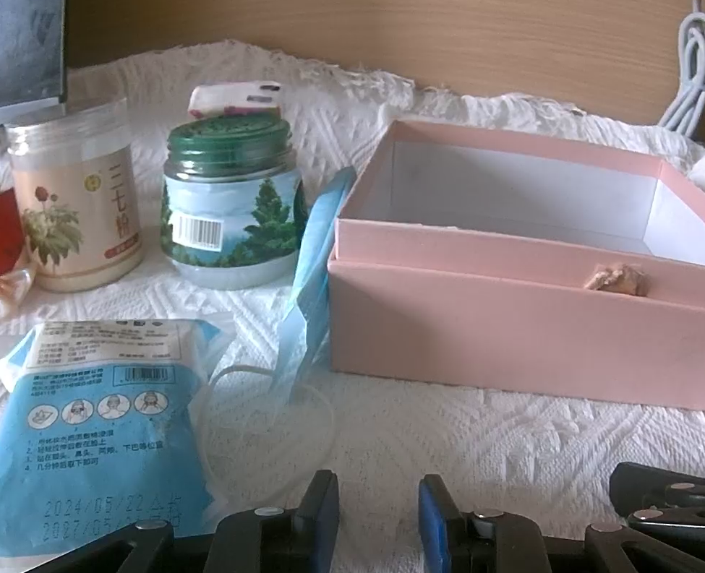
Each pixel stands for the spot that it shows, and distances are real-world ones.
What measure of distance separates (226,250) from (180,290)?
4.1 centimetres

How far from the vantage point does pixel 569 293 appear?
18.4 centimetres

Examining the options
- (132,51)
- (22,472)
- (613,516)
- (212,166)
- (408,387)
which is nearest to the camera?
(22,472)

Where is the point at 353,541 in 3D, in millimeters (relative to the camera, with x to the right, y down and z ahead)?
(0, 74, 145)

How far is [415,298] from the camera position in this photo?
0.20 m

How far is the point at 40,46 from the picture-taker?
12.71 inches

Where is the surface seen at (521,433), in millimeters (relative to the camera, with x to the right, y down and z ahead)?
(62, 53, 185)

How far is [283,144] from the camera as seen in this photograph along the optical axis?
26.7cm

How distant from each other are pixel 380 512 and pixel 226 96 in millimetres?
242

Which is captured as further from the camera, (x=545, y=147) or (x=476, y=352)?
(x=545, y=147)

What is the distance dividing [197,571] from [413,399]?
0.13 m

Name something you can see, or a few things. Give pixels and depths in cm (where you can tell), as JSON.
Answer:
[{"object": "blue sealed mask pack", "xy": [100, 433], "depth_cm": 12.2}, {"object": "green-lidded jar", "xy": [231, 209], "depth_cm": 25.5}, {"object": "tissue packet", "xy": [238, 97], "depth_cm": 29.4}, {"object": "open pink box", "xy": [556, 332], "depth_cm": 19.2}, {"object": "coiled white cable", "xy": [701, 72]}, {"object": "white woven cloth", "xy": [447, 433], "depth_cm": 18.6}]

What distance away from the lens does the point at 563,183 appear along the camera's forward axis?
0.35 meters

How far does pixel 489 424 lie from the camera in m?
0.19

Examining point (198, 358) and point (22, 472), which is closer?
point (22, 472)

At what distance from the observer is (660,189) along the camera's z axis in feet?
1.07

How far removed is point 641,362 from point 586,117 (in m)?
0.29

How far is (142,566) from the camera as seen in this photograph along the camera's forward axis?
71 mm
